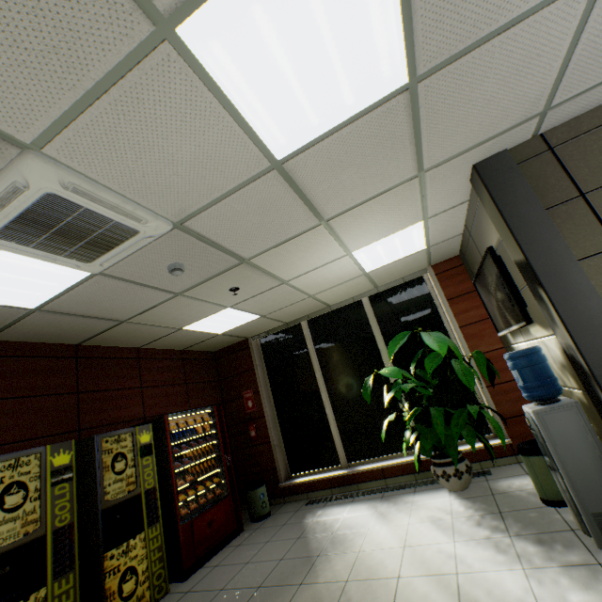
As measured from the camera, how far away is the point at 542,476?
3.13m

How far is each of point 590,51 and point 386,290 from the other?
414 cm

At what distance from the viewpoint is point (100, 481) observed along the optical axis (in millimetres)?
3314

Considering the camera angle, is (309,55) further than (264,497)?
No

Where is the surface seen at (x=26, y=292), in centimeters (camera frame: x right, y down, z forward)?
(-258, -8, 283)

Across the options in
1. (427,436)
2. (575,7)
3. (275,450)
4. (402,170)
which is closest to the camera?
(575,7)

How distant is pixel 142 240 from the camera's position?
8.19 ft

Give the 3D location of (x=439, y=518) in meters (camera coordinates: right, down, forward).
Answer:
(1.61, 2.53, 3.49)

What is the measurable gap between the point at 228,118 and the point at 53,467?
12.0 feet

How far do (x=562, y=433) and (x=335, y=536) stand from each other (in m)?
2.86

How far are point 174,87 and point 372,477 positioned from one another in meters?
5.84

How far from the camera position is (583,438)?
2469 mm

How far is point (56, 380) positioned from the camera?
3998 millimetres

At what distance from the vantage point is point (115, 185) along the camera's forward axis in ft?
6.53

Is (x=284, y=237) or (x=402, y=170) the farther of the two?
(x=284, y=237)

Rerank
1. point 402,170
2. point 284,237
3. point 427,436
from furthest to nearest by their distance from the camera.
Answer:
point 427,436, point 284,237, point 402,170

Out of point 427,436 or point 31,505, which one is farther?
point 427,436

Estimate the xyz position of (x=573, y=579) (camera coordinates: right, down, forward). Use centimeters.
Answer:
(193, 197, 213)

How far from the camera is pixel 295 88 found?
1.71 m

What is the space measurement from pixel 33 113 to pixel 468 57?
7.91 feet

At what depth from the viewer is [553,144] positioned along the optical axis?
2.64 m

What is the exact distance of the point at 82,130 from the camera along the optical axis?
160 centimetres

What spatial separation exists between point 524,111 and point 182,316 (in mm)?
4448
